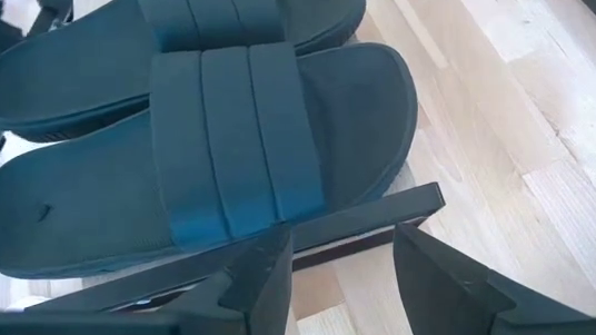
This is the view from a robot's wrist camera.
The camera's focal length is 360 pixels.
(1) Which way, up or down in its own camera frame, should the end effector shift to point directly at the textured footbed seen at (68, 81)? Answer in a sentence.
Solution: In this camera frame, the fingers aim at the textured footbed seen at (68, 81) once they move up.
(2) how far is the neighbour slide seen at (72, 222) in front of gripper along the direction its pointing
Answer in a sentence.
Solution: To be level with the neighbour slide seen at (72, 222), the gripper must still advance 7.7 cm.
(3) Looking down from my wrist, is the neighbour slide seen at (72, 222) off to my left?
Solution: Yes.
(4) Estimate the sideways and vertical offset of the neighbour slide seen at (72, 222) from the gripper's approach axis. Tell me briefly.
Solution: It's 13.8 cm to the left and 2.9 cm down.
